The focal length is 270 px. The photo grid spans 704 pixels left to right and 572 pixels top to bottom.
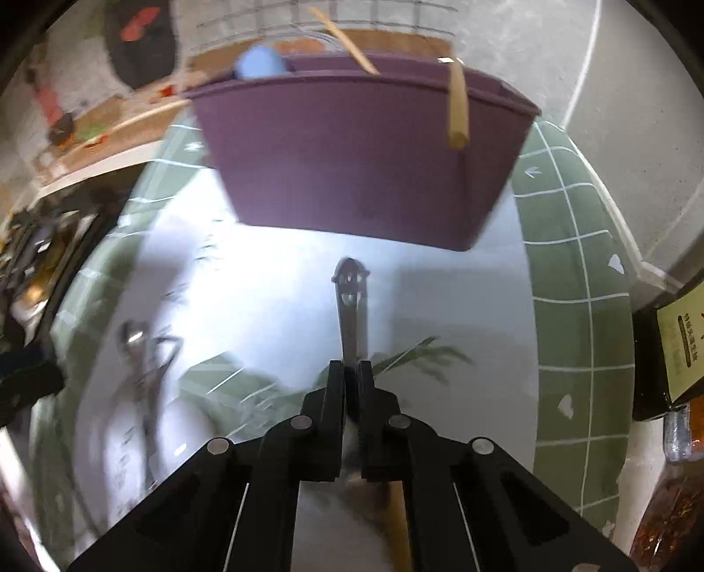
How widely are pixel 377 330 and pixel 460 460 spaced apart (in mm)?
87

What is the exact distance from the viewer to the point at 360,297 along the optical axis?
0.504 feet

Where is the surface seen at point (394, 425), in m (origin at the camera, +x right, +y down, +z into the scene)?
(0.013, 0.039, 0.077)

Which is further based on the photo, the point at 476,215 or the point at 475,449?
the point at 476,215

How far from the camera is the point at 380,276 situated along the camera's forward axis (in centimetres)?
16.0

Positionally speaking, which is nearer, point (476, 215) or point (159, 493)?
point (159, 493)

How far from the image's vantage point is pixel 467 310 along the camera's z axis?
14.9 cm

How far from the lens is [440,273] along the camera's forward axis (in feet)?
0.529

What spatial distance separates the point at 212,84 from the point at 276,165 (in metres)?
0.072

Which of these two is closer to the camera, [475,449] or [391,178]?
[475,449]

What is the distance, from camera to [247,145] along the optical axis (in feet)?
0.396

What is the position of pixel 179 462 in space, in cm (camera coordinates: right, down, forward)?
(-9.4, 8.9, 10.6)

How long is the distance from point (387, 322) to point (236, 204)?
125 mm

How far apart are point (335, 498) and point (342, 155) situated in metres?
0.166

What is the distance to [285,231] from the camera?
178 millimetres

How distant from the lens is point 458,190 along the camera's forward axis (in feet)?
0.414

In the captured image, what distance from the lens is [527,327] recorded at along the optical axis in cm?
14.3

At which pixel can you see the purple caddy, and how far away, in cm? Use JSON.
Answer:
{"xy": [361, 159], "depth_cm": 12.1}

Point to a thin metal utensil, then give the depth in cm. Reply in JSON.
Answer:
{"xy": [351, 308], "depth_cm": 14.8}

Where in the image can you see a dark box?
(678, 348)
